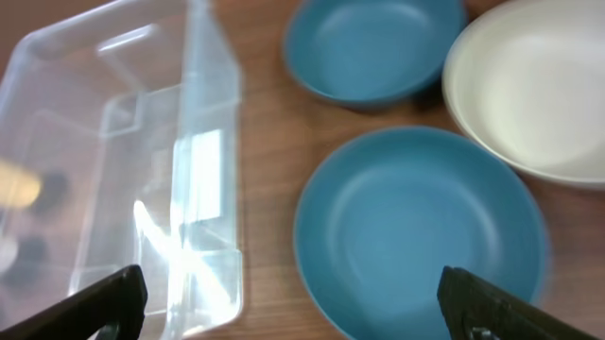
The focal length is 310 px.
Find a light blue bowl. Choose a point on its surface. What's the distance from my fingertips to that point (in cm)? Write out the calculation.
Where the fingertips would meet: pixel (299, 281), depth ≈ 9.5 cm
Light blue bowl: pixel (414, 204), depth ≈ 31.5 cm
Forward = object depth - fingertip depth = 31.5 - 9.5 = 22.0 cm
Right of the fingertips ≈ 11.8 cm
Down from the fingertips ≈ 0.2 cm
Total distance = √(forward² + right² + down²) = √(22.0² + 11.8² + 0.2²) = 25.0 cm
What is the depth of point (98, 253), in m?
0.405
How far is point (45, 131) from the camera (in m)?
0.407
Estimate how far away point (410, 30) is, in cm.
39.2
